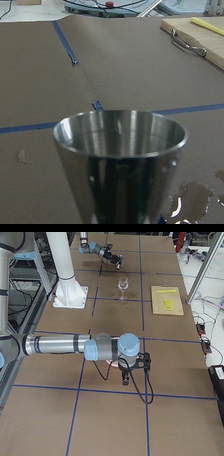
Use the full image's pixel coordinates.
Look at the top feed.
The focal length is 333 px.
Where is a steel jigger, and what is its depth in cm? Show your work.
Position in the image: (121, 174)
Edges: (65, 174), (174, 174)
Size in the image = 174 - 65 = 109 px
Physical size ≈ 5.4 cm
Depth = focal length × physical size / size in the image = 333 × 5.4 / 109 = 16.5 cm
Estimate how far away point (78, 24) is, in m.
0.69
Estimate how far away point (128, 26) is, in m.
0.70
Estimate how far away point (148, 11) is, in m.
1.09
